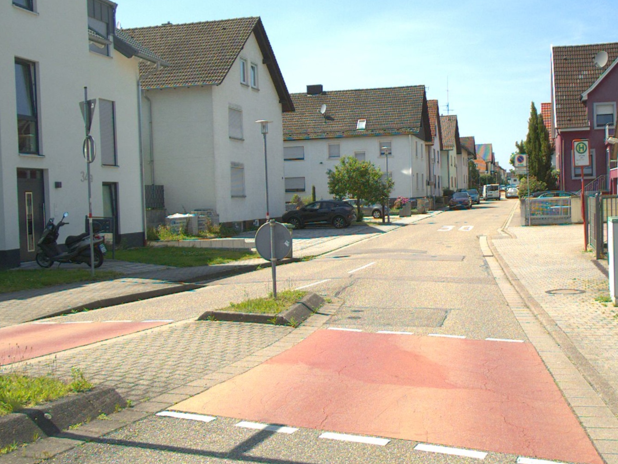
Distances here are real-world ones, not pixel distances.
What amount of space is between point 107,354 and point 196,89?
2877 cm

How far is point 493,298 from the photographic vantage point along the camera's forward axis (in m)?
13.1

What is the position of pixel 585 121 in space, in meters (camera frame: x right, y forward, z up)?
(16.79, 44.14, 6.40)

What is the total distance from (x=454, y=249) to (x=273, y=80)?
21.9m

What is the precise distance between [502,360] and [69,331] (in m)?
6.28

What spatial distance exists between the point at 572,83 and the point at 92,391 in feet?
148

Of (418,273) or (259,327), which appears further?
(418,273)

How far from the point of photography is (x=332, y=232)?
38.9m

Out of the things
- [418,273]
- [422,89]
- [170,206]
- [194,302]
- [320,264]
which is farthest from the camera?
[422,89]

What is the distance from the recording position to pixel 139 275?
63.1ft

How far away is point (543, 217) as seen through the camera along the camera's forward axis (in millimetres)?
37277

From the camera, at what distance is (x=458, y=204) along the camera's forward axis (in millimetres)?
67216

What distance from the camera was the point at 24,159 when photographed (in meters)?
20.4

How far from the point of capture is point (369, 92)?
72131 millimetres

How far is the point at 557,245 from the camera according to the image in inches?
975

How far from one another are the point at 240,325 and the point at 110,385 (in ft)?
11.9

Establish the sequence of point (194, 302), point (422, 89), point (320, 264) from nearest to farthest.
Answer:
point (194, 302) < point (320, 264) < point (422, 89)

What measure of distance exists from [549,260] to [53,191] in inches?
550

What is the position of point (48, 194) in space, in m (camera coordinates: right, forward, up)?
(-7.22, 21.46, 1.00)

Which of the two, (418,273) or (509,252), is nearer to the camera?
(418,273)

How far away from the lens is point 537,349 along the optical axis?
28.4 feet

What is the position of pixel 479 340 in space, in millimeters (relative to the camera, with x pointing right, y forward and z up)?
(2128, 9219, -1287)

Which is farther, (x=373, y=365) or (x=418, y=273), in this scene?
(x=418, y=273)
